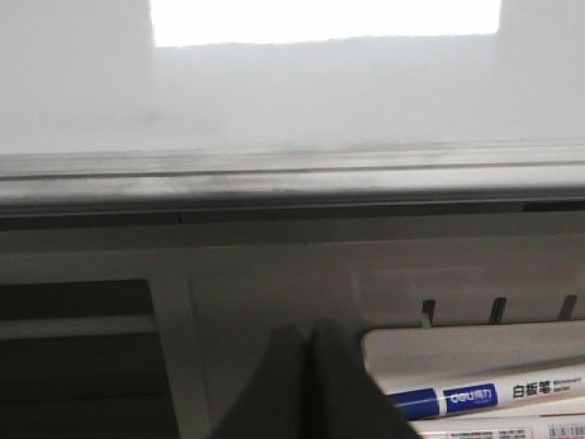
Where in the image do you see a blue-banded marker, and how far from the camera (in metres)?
(509, 389), 0.330 metres

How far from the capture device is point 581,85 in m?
0.272

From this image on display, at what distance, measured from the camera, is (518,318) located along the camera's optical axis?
0.357 m

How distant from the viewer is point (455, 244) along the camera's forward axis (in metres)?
0.295

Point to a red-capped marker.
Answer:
[548, 429]

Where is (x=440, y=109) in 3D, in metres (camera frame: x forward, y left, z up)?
(0.266, -0.064, 0.048)

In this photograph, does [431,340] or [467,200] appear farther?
[431,340]

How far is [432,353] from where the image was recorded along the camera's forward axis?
0.358m

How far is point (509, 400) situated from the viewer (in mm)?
328

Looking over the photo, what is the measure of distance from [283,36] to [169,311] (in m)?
0.158

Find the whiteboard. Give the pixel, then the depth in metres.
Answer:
[307, 86], 0.266 metres

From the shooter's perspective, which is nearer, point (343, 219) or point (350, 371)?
point (350, 371)

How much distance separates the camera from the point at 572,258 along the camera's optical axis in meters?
0.310

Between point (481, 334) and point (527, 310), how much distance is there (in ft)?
0.096

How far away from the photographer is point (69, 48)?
0.868ft

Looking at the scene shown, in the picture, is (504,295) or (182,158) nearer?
(182,158)

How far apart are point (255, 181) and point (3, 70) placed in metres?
0.121

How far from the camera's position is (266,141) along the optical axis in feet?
0.849

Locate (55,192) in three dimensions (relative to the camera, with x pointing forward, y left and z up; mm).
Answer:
(226, 85, 10)

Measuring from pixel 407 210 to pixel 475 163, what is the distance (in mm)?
33

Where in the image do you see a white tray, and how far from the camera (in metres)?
(498, 347), 0.360 metres
